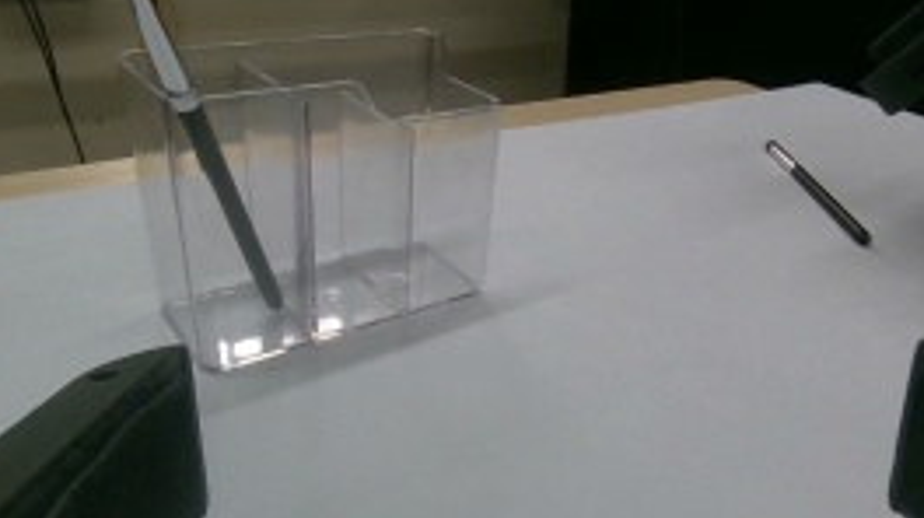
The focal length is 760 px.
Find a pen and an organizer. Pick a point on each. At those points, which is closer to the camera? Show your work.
Pen: at (778, 155), depth ≈ 51.4 cm
Organizer: at (355, 134), depth ≈ 26.0 cm
Comparison: 26.0 < 51.4
Answer: organizer
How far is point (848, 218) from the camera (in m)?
0.428
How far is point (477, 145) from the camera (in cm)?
29.6
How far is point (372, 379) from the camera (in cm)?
28.1
